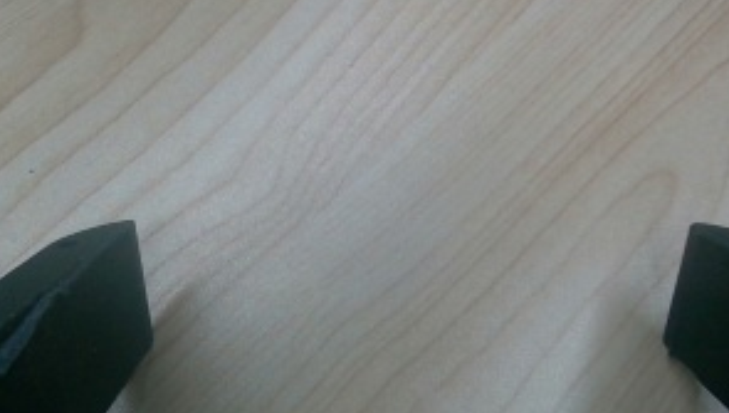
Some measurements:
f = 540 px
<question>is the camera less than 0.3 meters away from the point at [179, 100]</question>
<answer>Yes.</answer>
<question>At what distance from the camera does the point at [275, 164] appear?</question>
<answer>Approximately 0.149 meters.</answer>
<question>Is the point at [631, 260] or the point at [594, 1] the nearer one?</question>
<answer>The point at [631, 260].</answer>
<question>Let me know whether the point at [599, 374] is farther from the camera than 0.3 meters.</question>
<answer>No.</answer>
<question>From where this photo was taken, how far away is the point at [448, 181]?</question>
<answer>Approximately 0.149 meters.</answer>
